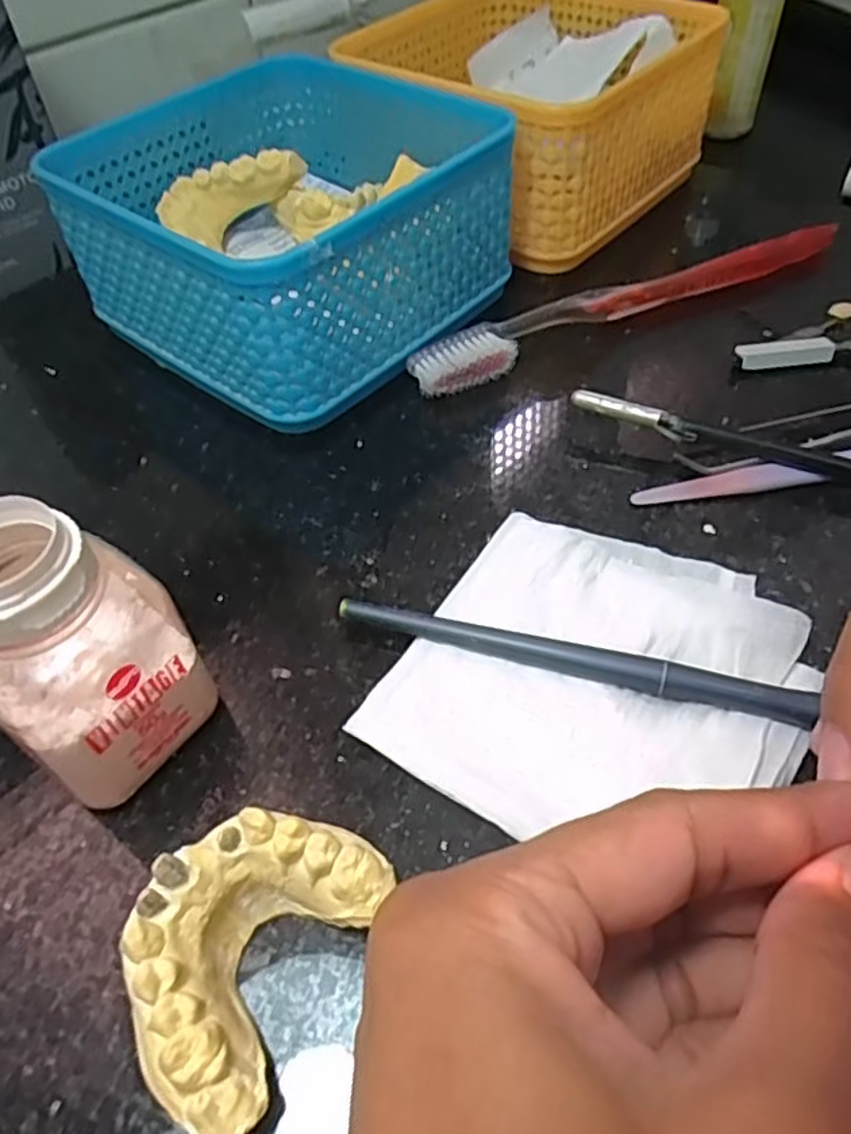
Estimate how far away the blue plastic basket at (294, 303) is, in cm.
29.0
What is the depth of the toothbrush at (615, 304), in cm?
29.3
